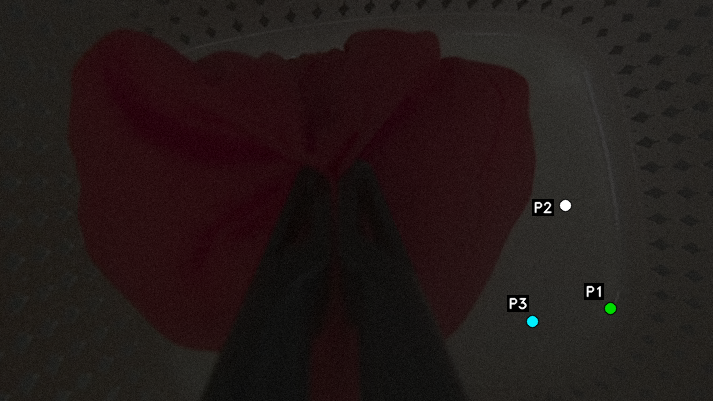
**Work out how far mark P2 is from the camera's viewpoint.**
about 27.9cm

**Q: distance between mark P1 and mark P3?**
about 4.2cm

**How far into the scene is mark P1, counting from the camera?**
about 28.1cm

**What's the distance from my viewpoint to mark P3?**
about 27.9cm

